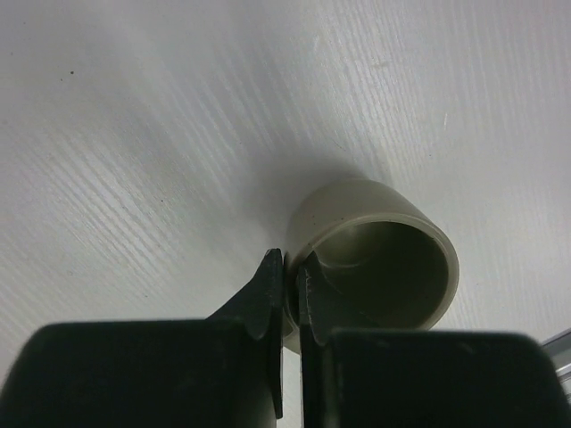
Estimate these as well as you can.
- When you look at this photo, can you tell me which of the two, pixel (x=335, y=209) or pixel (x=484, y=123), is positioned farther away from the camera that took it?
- Pixel (x=484, y=123)
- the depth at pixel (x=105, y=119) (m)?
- 0.138 m
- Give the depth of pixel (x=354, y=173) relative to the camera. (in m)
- 0.169 m
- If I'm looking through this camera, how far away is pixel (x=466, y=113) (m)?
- 0.167 m
